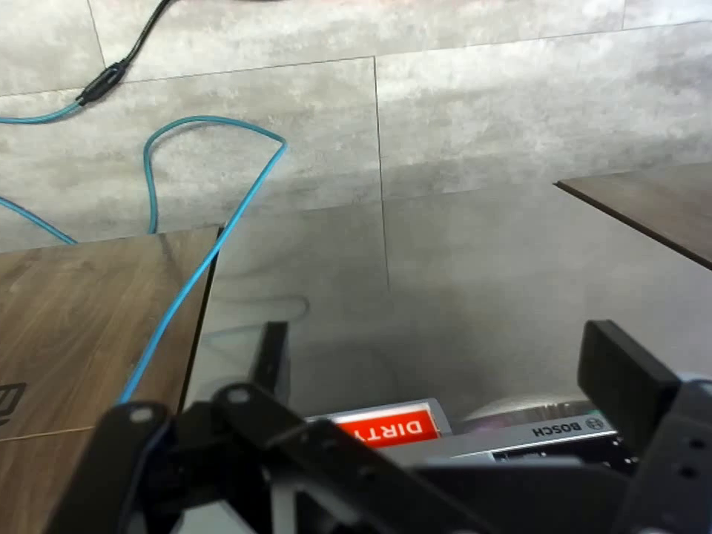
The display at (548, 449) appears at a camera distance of 39 centimeters.
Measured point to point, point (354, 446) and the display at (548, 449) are 34 centimeters apart.
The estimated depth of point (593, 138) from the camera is 105 centimeters.
